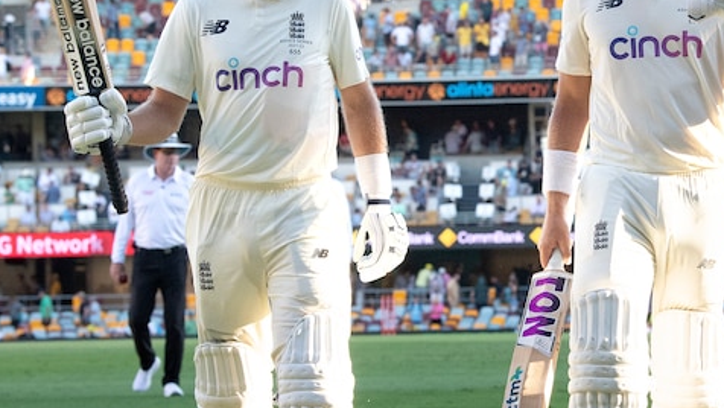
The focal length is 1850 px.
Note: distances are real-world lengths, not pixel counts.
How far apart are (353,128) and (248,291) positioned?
0.78m

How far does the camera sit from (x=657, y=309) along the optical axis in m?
6.36

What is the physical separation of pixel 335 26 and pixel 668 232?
5.01ft

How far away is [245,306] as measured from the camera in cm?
679

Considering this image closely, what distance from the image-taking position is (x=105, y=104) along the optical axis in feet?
22.1

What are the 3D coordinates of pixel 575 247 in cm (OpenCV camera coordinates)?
(73, 15, 626)

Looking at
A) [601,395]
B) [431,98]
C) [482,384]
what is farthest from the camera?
[431,98]

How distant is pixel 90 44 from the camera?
22.3ft

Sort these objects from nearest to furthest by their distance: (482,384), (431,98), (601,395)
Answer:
(601,395) → (482,384) → (431,98)

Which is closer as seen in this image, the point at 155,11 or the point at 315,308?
the point at 315,308

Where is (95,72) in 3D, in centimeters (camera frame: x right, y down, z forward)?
(-97, -48, 681)

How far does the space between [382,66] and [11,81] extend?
8.00 meters

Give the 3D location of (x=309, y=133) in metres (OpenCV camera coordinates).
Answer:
(-0.19, -0.26, 6.79)

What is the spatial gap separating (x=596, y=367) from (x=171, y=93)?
2061 millimetres

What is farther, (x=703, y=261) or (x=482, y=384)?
(x=482, y=384)

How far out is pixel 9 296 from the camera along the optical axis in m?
41.8

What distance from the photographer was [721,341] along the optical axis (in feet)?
20.6

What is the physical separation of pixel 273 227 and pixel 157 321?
101ft

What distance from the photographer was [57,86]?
1570 inches

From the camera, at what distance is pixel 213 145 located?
686cm

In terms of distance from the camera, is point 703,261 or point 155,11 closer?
point 703,261

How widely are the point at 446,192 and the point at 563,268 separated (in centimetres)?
3357

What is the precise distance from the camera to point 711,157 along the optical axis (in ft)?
20.7
